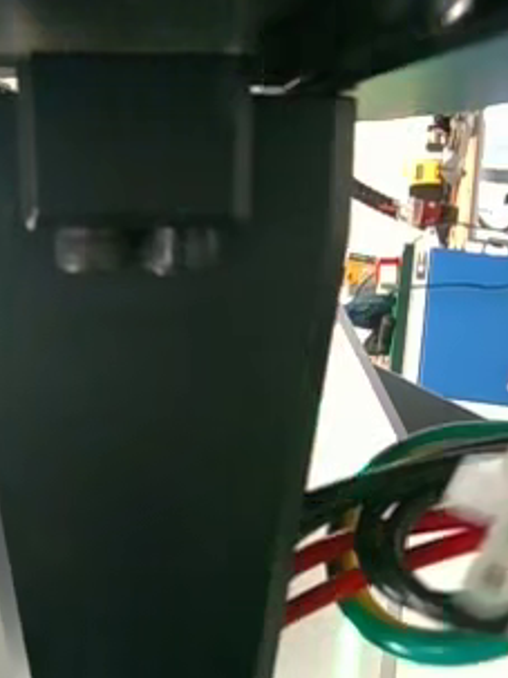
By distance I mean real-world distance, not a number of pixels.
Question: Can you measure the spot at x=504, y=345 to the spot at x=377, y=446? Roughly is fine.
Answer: 96 inches

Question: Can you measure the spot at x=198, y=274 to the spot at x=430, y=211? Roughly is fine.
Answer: 114 inches

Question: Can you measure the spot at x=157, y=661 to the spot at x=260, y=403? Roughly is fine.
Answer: 1 inch

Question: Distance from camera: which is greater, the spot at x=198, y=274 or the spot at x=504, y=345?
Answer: The spot at x=504, y=345

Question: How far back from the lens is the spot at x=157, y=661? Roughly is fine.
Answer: 3 inches

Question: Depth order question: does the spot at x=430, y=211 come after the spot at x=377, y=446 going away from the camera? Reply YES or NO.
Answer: YES

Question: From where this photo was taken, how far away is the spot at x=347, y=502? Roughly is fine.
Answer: 3 inches

